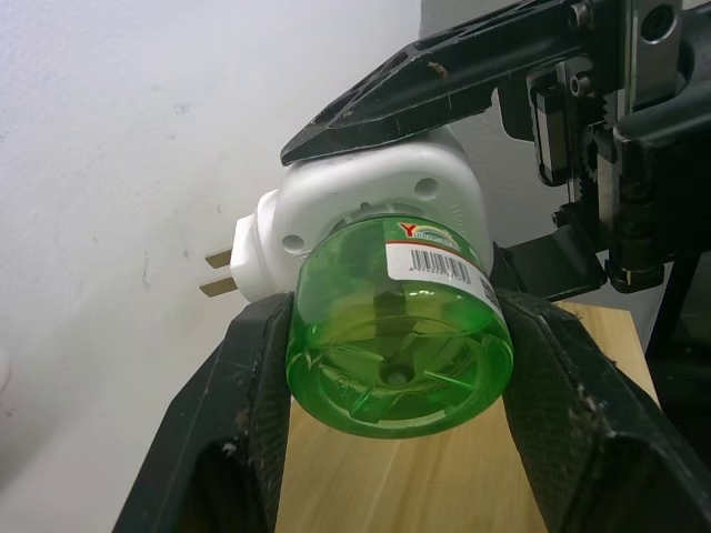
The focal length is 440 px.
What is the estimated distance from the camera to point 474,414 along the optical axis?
0.087m

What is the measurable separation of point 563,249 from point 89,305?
245 mm

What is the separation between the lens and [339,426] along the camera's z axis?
89mm

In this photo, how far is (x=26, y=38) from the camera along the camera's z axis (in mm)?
207

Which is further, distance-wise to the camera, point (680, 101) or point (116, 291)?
point (116, 291)

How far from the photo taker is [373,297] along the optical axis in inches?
2.99

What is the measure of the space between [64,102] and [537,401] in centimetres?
26.2

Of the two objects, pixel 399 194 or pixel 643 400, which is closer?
pixel 643 400

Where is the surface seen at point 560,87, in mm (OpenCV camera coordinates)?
(50, -44, 106)

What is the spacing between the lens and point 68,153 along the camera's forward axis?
0.757ft

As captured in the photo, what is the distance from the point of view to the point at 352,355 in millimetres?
79

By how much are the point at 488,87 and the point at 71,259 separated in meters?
0.234

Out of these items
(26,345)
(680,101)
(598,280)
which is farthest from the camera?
(26,345)

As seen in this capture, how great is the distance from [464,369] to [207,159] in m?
0.298

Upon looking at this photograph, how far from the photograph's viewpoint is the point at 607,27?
90 mm

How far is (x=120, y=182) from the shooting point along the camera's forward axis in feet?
0.862

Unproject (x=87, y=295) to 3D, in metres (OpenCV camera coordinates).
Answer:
(-0.152, 0.017, 0.246)

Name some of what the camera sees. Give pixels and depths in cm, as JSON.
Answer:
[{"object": "green liquid bottle", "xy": [398, 322], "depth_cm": 7.5}]
